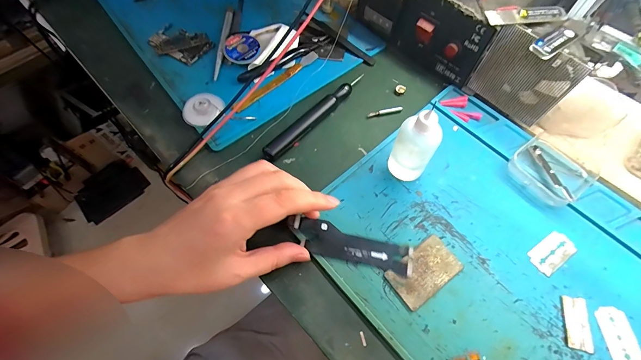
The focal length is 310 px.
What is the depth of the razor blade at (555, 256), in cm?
26.5
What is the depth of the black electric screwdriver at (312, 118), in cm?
32.8
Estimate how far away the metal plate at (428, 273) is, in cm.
25.9
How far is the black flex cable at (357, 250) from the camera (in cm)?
26.6
